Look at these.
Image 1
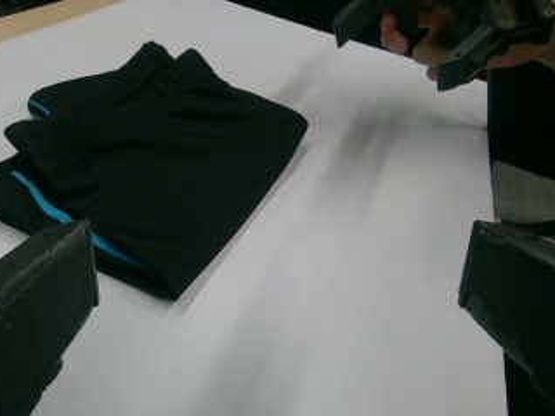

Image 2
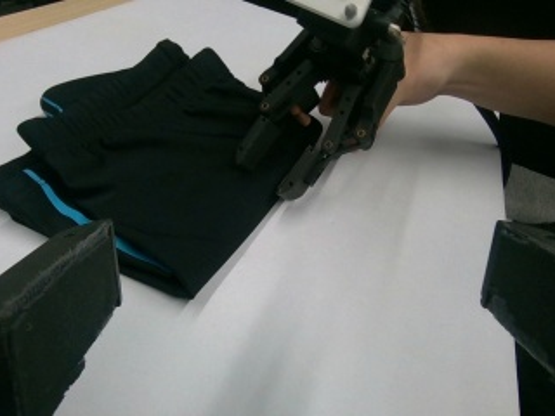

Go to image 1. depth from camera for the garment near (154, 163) 26.4 cm.
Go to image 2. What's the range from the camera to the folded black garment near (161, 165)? It's 26.4 cm away.
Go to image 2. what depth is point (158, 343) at Around 19.1 cm.
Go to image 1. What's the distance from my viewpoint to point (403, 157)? About 36.8 cm from the camera.
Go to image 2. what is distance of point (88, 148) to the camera Roughly 25.1 cm from the viewpoint.
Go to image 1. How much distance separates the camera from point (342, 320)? It's 22.8 cm away.
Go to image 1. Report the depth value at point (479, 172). 37.5 cm from the camera.
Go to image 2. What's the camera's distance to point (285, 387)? Approximately 18.9 cm.
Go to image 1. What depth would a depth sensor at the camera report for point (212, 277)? It's 22.7 cm away.
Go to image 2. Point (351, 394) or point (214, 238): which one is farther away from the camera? I'd go with point (214, 238).
